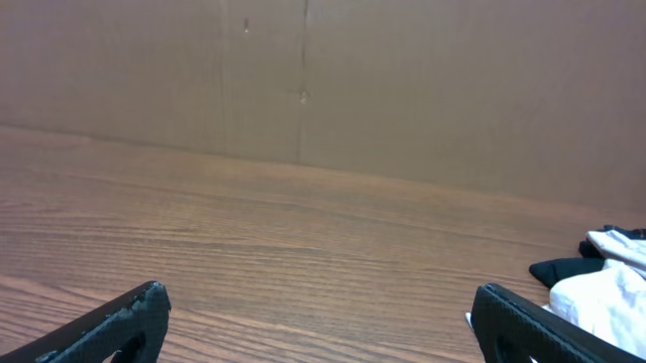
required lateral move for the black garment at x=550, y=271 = Right
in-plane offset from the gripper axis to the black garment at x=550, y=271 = Right by 270 mm; down by 185 mm
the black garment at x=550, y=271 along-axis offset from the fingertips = 233 mm
